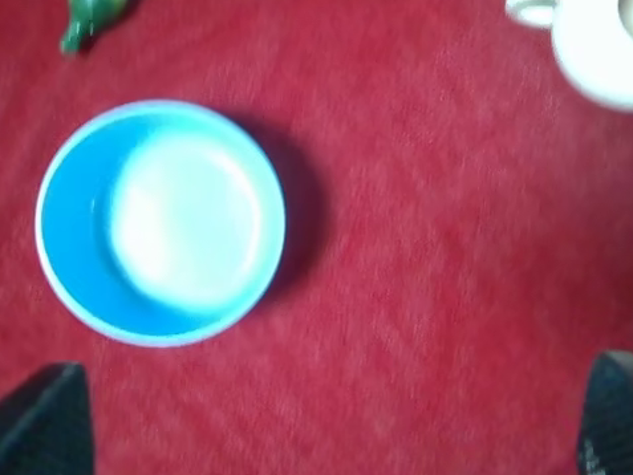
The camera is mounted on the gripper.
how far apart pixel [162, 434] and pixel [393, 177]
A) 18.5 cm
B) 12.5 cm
A

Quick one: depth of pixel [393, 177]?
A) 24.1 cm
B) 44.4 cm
B

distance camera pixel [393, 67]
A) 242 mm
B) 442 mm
B

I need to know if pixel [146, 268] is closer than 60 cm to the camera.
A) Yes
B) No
A

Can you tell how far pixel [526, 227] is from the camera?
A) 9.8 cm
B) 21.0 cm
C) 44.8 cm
C

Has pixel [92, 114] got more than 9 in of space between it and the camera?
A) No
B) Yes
B

